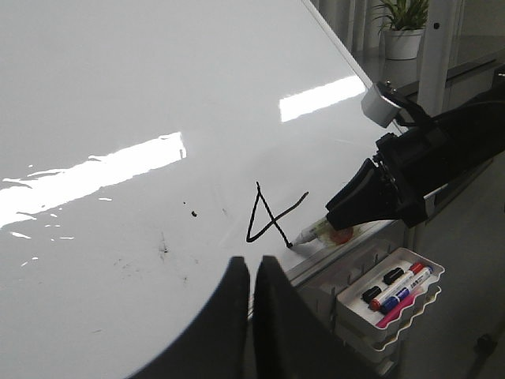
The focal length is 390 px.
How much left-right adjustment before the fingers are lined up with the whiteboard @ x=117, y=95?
Estimate: 0.149 m left.
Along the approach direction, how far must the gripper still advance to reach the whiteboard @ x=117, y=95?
Estimated 0.355 m.
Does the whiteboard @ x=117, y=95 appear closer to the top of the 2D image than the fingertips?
Yes.
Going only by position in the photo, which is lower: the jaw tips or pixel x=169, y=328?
In the photo, pixel x=169, y=328 appears lower than the jaw tips.
